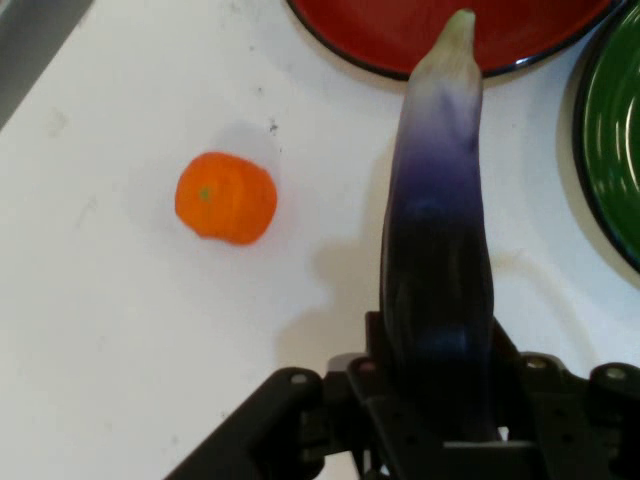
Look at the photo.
farther-by the spot at pixel <113, 188> vs the small orange fruit at <227, 197> ... 0.079 meters
viewer distance to the spot at pixel <586, 58> ... 0.379 meters
distance from camera to the spot at pixel <60, 412> ... 0.450 meters
3D dist the spot at pixel <60, 412> to the small orange fruit at <227, 197> ... 0.215 meters
